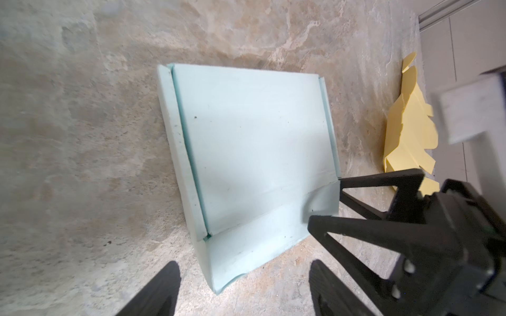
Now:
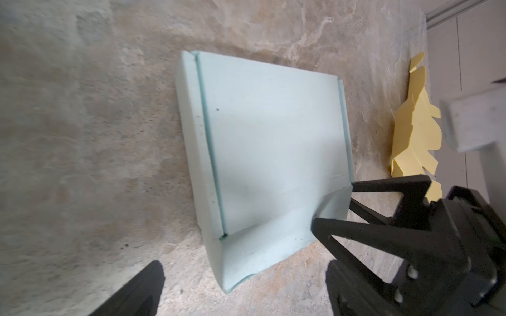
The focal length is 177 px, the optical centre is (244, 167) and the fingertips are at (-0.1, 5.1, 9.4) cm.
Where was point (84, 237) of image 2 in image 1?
[68, 233]
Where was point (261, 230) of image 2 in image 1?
[246, 229]
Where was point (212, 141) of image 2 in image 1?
[191, 147]
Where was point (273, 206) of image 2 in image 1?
[257, 205]
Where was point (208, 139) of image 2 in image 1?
[187, 145]
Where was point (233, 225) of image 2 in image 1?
[216, 225]
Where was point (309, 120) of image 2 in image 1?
[290, 120]
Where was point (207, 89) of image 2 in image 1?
[183, 99]
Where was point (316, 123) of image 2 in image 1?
[298, 122]
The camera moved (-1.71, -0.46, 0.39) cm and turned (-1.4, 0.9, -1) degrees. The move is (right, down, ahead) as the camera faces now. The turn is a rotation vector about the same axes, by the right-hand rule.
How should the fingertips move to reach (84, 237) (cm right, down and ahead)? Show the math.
Match in image 1: (68, 233)
Lens distortion: small
With the camera's turn undone = (68, 233) rotated by (1.4, -0.9, 1) degrees = (63, 226)
Disparity in x = 63 - 84 = -21 px
Pixels from centre = 63 - 244 = -181 px
Depth = (focal length · move right - pixels from centre · move ahead) / disparity = (177 · (-1.71) - (-181) · 0.39) / (-21) = (-302.67 - (-70.59)) / (-21) = -232.08 / (-21) = 11.1 cm
Right of the camera ≈ -10.0 cm
Down from the camera ≈ 4.0 cm
Offset = (right, down, depth) - fingertips = (-10.0, 4.0, 11.1) - (-0.1, 5.1, 9.4) = (-9.9, -1.1, 1.7) cm
Would the fingertips close on that exact spot? no
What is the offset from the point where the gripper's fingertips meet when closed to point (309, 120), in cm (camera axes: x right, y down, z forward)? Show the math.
Match in image 1: (290, 120)
Lens distortion: small
With the camera's turn undone = (290, 120) rotated by (1.4, -0.9, 1) degrees = (288, 116)
Disparity in x = 288 - 309 = -21 px
Pixels from centre = 288 - 244 = 44 px
Depth = (focal length · move right - pixels from centre · move ahead) / disparity = (177 · (-1.71) - 44 · 0.39) / (-21) = (-302.67 - 17.16) / (-21) = -319.83 / (-21) = 15.2 cm
Right of the camera ≈ 5.6 cm
Down from the camera ≈ -3.8 cm
Offset = (right, down, depth) - fingertips = (5.6, -3.8, 15.2) - (-0.1, 5.1, 9.4) = (5.7, -8.9, 5.8) cm
Would the fingertips close on that exact spot? no
